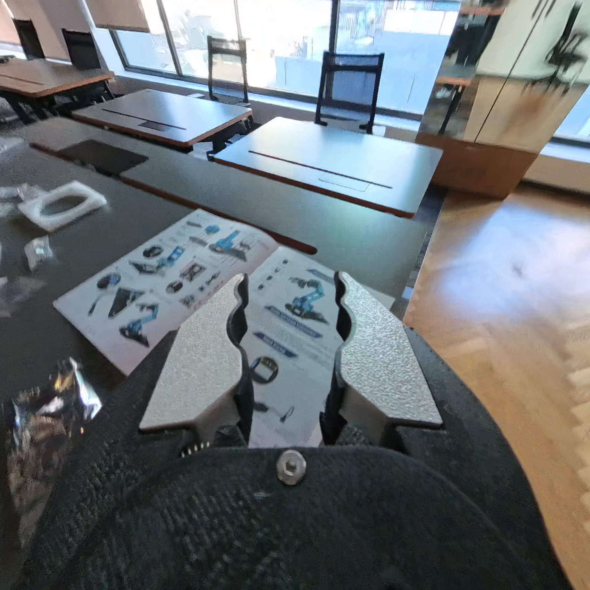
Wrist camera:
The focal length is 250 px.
Query: Could you estimate how far the dark table near (x=271, y=207) is from the camera? [centimetres] Just the number.
Result: 51
Query: Tell me the distance between the camera and the spot at (x=165, y=87). [centimetres] Just the number.
Result: 365
Query: Along the viewing direction, how far away is the spot at (x=449, y=89)? [centimetres] Just the number.
Result: 200
Query: need distance the open booklet near (x=166, y=287) to the dark table near (x=271, y=207)
[centimetres] Just the number.
Result: 26
Query: Which is closer: the spot at (x=323, y=89), the open booklet near (x=166, y=287)?
Result: open booklet near (x=166, y=287)
